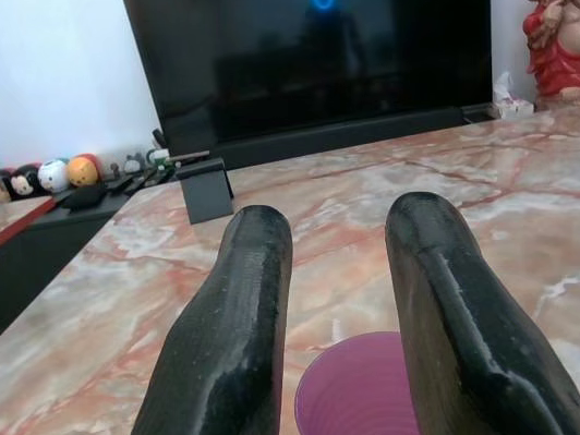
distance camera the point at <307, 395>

That's 201 mm.

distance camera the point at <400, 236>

That's 100 mm.

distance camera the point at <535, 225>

That's 441 mm.

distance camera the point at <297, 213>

That's 602 mm.

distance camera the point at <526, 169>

That's 575 mm.

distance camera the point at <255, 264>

That's 79 mm.

